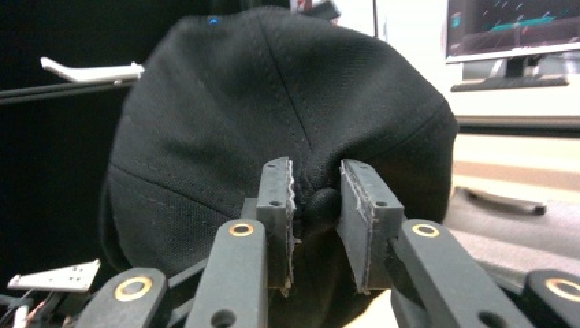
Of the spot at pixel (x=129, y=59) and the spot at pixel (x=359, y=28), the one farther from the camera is the spot at pixel (x=359, y=28).
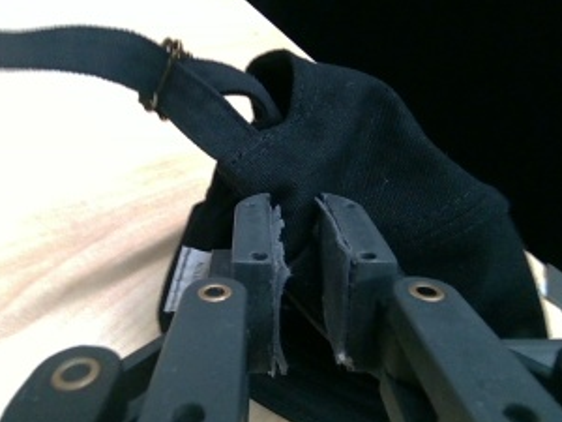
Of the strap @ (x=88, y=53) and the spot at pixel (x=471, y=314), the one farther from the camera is the strap @ (x=88, y=53).
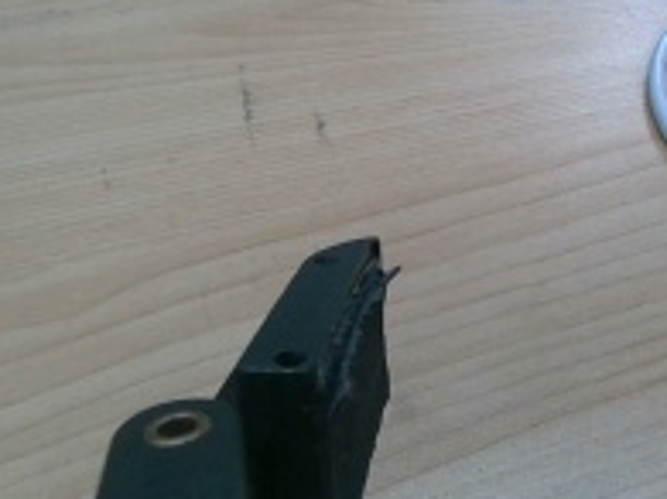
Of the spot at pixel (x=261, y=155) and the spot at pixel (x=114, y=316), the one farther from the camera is the spot at pixel (x=261, y=155).
